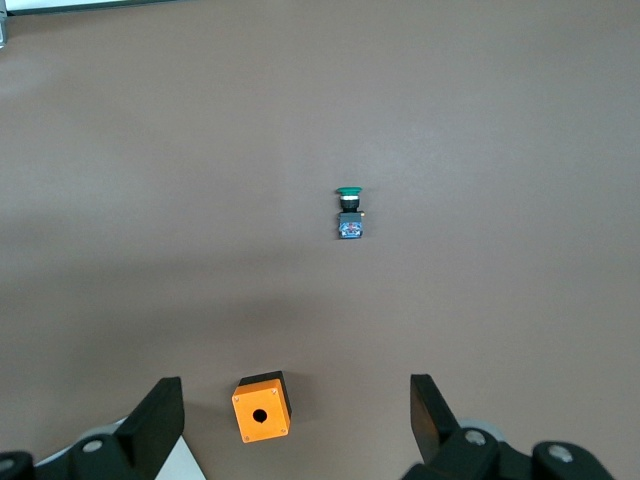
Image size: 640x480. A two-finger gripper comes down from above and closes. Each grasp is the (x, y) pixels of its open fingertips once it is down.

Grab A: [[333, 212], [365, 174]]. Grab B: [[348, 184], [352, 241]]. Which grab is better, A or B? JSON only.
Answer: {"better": "B", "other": "slips"}

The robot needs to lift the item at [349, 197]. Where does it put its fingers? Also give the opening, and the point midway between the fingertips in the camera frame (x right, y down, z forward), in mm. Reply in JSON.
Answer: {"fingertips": [[332, 212], [368, 212]], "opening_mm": 56, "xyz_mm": [44, -45, 611]}

